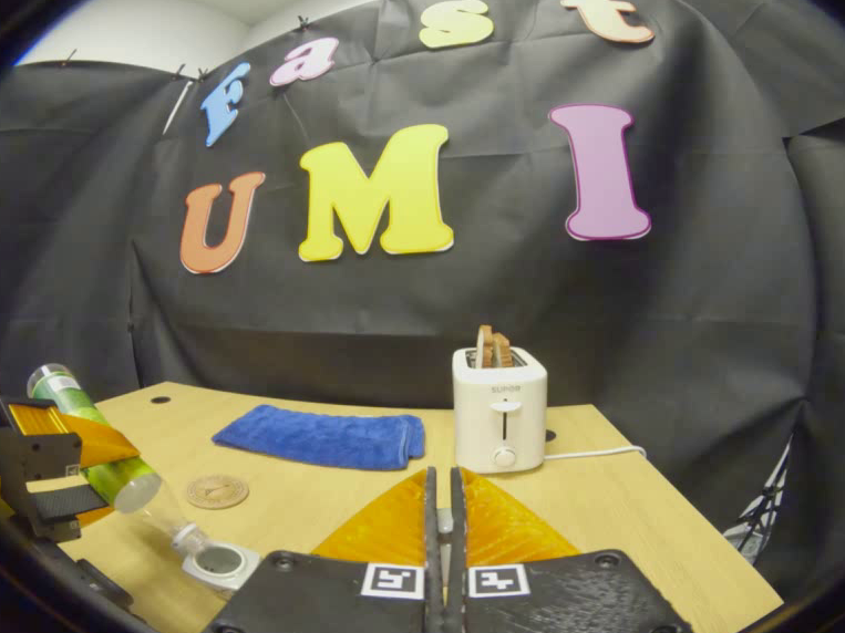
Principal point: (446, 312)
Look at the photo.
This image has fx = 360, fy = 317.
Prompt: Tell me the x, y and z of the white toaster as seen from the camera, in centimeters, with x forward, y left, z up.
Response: (41.4, -6.6, -11.2)

